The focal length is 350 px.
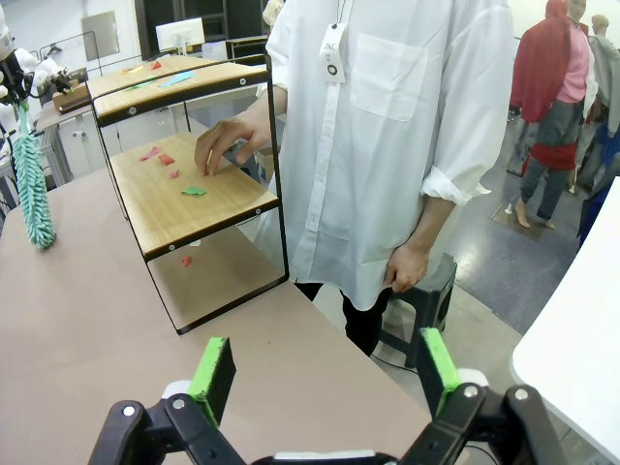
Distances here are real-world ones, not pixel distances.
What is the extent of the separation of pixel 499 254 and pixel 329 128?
5.647 feet

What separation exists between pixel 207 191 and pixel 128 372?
301 millimetres

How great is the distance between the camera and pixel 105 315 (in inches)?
20.74

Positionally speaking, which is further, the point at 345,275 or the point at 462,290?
the point at 462,290

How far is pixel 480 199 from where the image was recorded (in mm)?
2336

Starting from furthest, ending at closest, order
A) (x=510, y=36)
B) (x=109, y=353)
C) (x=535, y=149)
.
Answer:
(x=535, y=149) > (x=109, y=353) > (x=510, y=36)

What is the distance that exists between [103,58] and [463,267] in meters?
6.272

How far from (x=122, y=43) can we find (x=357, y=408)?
21.965ft

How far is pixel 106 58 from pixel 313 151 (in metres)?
6.282

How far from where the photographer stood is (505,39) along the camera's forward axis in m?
0.372

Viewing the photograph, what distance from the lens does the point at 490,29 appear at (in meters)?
0.370

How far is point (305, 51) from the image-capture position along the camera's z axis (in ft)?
1.721

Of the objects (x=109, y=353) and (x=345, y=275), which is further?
(x=345, y=275)

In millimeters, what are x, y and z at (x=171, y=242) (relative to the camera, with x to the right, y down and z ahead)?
(-177, 4, 420)

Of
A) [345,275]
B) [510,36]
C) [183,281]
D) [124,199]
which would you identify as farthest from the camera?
[345,275]

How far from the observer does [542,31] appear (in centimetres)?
140.8

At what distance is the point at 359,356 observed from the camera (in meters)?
0.470

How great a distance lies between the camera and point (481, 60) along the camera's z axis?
1.305 ft

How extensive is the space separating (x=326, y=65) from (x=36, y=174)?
2.260ft

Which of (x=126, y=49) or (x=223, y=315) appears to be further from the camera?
(x=126, y=49)

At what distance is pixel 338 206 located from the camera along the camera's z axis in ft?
2.033

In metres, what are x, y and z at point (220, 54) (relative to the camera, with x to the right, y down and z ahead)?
(-1.383, -2.819, 4.695)

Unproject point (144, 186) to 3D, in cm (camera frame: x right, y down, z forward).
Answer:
(-28.3, -9.1, 54.5)
